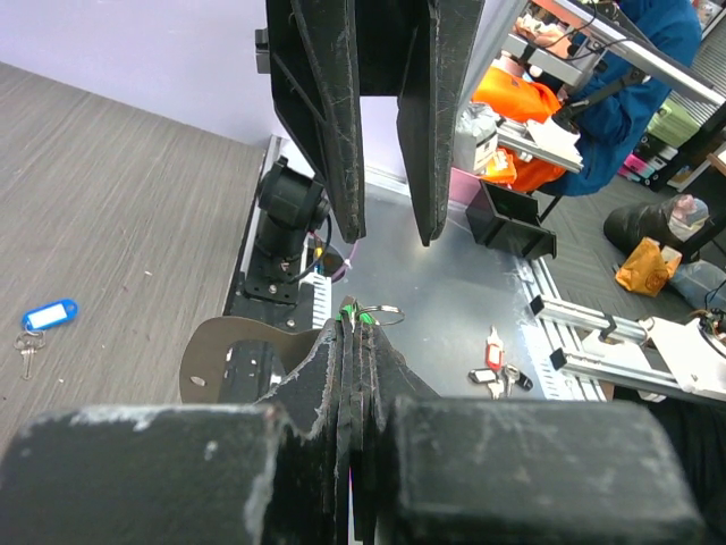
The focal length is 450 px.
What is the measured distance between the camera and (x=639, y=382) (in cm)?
74.6

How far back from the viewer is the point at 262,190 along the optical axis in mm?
532

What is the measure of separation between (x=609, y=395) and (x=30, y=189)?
3.064 ft

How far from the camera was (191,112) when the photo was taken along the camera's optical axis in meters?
0.786

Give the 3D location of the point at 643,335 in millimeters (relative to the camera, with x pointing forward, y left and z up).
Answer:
(833, -528, -114)

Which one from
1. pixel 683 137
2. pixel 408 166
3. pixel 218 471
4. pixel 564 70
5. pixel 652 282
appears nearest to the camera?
pixel 218 471

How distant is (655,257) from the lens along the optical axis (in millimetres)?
2713

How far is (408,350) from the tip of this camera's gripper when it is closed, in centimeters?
47.6

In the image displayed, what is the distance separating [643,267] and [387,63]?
3.099 metres

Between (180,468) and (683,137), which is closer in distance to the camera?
(180,468)

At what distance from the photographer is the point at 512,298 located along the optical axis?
79.2 cm

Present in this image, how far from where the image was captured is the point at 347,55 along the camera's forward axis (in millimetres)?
133

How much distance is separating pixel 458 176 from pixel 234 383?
2.039 feet

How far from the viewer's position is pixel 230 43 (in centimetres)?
71.8

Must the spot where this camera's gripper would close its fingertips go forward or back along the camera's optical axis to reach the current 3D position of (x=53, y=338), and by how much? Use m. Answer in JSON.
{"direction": "forward", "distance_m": 0.289}

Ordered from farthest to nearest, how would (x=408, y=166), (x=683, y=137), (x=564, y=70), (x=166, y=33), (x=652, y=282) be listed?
(x=683, y=137), (x=652, y=282), (x=564, y=70), (x=166, y=33), (x=408, y=166)

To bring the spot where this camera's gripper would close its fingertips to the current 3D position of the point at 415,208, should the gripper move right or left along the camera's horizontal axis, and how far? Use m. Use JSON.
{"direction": "right", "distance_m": 0.022}

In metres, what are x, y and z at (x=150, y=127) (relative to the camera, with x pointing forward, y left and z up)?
(0.726, 0.351, 0.242)

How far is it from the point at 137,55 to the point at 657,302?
3124 millimetres

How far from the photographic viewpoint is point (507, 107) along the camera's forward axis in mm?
1382

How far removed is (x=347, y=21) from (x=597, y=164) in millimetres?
1553

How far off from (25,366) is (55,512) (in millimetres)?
488

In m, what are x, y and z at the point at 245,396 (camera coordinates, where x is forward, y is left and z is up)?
(0.475, 0.127, -0.130)

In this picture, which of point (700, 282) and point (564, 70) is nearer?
point (564, 70)

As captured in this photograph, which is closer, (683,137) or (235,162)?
(235,162)

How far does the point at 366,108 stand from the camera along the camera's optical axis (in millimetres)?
810

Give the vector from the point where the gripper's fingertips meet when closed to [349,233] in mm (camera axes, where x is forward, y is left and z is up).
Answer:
(0, 1, 32)
